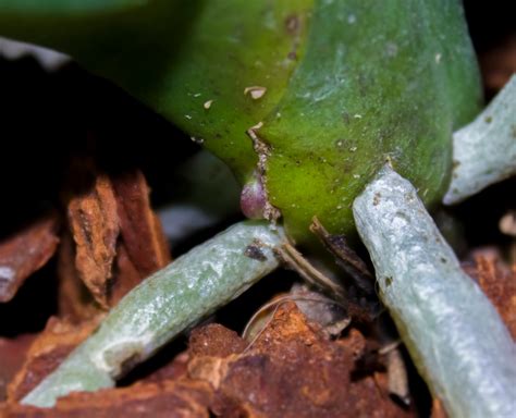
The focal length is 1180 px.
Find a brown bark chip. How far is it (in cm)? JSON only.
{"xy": [95, 235], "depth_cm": 12.3}
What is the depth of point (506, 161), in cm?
12.3
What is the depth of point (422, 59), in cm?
11.8
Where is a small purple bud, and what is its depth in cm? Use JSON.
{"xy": [254, 198], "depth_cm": 11.6}
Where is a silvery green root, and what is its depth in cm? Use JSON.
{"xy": [166, 308], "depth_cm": 11.3}
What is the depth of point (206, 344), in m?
0.114
